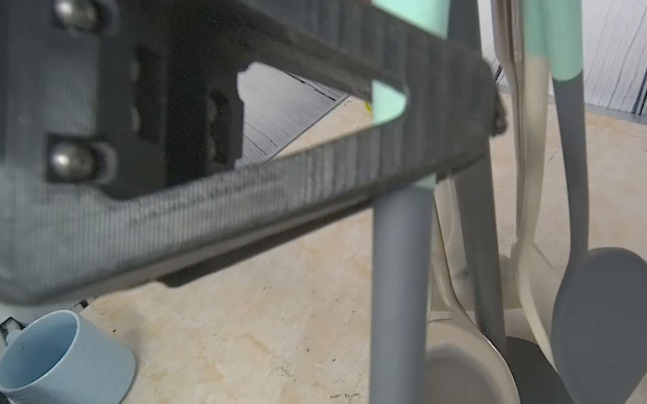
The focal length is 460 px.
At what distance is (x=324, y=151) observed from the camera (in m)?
0.08

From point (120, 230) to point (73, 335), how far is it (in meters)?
0.53

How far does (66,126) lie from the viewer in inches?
2.93

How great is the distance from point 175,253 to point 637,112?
2.118 feet

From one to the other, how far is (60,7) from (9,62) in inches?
0.39

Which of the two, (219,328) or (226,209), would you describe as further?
(219,328)

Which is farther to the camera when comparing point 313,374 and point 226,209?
point 313,374

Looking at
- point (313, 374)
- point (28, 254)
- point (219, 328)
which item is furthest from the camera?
point (219, 328)

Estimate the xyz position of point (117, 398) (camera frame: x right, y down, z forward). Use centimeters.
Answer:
(-21.7, 20.0, 53.0)

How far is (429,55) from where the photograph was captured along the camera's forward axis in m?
0.08

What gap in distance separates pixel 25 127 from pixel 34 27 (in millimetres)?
13

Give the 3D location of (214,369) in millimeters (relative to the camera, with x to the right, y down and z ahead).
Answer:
(-114, 171, 518)

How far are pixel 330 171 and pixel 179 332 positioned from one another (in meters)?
0.55

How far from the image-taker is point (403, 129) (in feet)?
0.25

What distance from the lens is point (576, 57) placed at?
14.5 cm

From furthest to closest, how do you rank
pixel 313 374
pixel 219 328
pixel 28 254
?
pixel 219 328
pixel 313 374
pixel 28 254

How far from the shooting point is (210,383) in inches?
19.92

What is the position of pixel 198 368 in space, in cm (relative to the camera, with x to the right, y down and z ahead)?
(-13.2, 17.2, 52.6)

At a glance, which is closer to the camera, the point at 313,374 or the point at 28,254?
the point at 28,254

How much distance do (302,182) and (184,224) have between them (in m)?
0.02

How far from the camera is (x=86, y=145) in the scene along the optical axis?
76 mm

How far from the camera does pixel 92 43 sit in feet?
0.25

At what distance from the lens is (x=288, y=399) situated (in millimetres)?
454
